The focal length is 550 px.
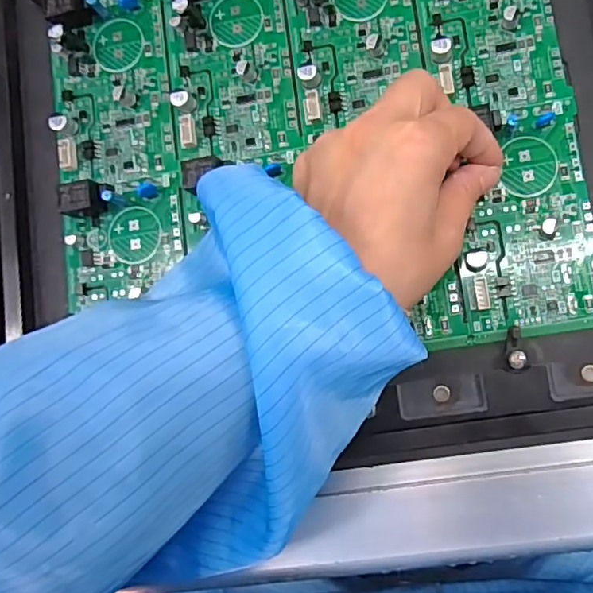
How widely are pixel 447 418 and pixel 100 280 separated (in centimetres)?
20.3

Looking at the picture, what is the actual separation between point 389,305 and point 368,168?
5.4 cm

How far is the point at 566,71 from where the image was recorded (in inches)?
10.07

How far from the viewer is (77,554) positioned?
7.72 inches

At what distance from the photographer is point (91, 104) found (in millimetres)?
334

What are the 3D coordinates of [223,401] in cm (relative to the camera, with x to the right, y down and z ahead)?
(-2.3, 3.6, 20.1)

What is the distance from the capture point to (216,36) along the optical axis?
12.29 inches

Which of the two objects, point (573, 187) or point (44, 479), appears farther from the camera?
point (573, 187)

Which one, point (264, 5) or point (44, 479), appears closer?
point (44, 479)

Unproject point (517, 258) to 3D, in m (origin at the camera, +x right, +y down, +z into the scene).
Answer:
(0.111, -0.019, 0.259)

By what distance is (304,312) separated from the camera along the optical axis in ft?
0.605

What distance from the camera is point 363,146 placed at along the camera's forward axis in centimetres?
20.7

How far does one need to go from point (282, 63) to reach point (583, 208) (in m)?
0.179

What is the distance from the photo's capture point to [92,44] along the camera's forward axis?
0.333 metres

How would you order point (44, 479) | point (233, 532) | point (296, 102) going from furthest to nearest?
1. point (296, 102)
2. point (233, 532)
3. point (44, 479)

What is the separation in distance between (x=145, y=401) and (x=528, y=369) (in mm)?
166

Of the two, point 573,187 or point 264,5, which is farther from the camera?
point 264,5

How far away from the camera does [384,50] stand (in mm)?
284

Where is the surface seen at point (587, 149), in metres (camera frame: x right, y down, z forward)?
(0.147, -0.075, 0.252)

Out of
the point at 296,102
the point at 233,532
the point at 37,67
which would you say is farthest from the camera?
the point at 37,67

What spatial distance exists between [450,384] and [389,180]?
11.3 cm

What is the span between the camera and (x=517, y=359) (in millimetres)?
242

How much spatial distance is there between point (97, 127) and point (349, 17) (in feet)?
0.510
